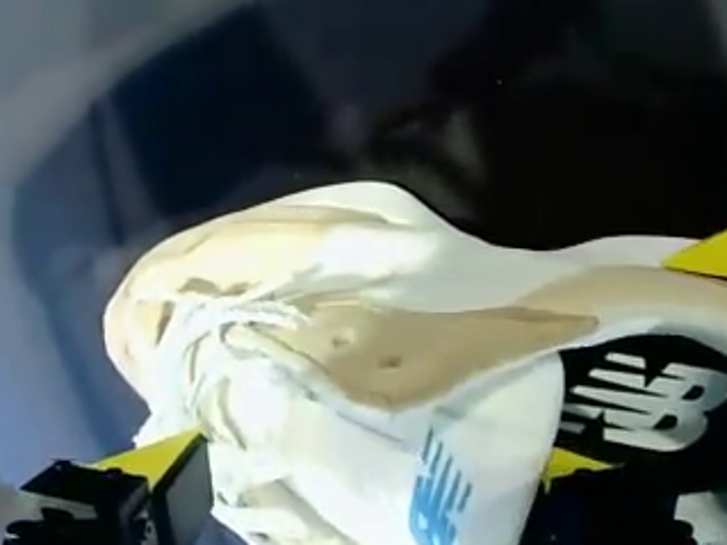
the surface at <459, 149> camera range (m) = 0.176
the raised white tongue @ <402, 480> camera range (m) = 0.092
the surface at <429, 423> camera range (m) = 0.091
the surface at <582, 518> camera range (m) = 0.065
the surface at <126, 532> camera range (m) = 0.063
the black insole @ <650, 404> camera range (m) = 0.126
